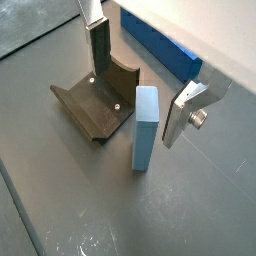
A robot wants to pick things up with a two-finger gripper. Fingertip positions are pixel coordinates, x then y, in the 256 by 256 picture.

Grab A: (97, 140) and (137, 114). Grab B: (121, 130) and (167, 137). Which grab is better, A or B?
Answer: B

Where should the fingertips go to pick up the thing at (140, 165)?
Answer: [[126, 122], [162, 124]]

